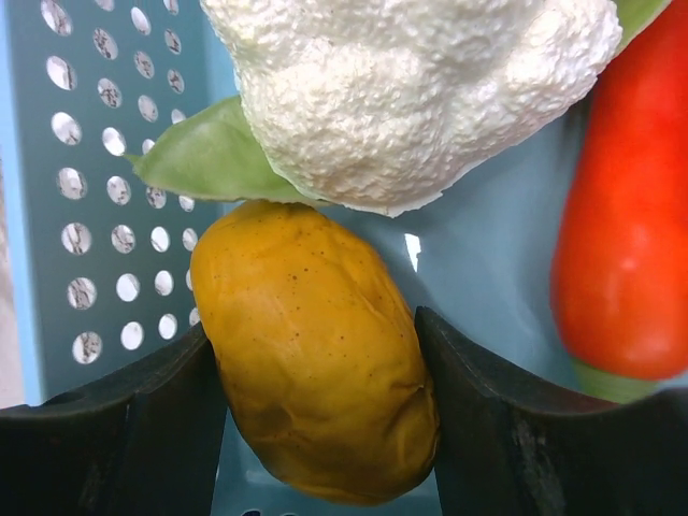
Looking at the spot at pixel (142, 332) and the mustard-yellow potato located at (317, 355), the camera sits closer to the mustard-yellow potato located at (317, 355).
The distance from the mustard-yellow potato located at (317, 355) to the red vegetable located at (629, 226) is 3.5 inches.
The segment joining the spot at pixel (142, 332) and the white cauliflower located at (419, 86) has a length of 4.0 inches.
Seen from the camera, the red vegetable located at (629, 226) lies at a depth of 4.4 inches.
Between the white cauliflower located at (419, 86) and the spot at pixel (71, 366), the more distant from the lens is the spot at pixel (71, 366).
